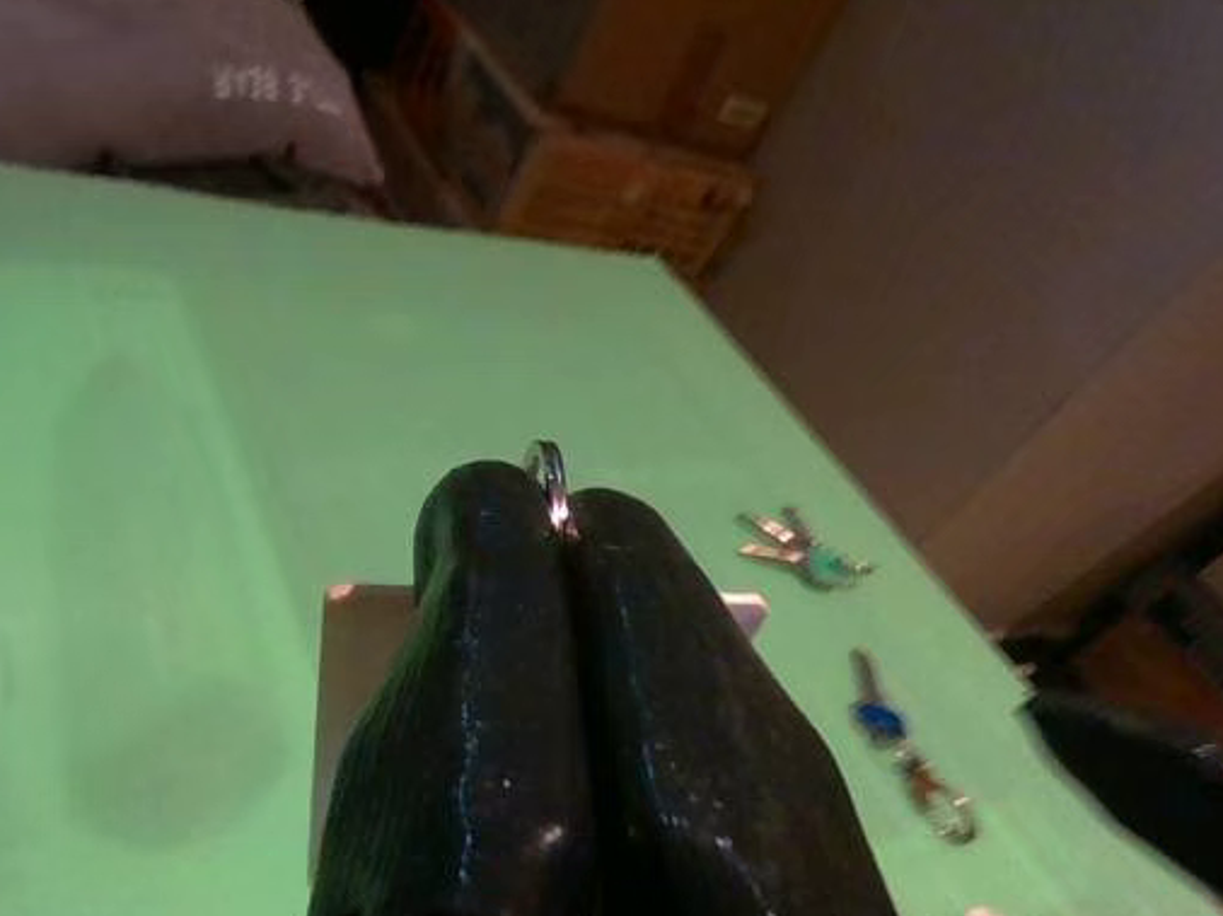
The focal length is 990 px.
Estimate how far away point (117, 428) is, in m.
0.35
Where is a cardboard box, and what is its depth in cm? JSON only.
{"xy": [545, 177], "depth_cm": 101.4}
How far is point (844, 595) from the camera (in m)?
0.45
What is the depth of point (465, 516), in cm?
8.6
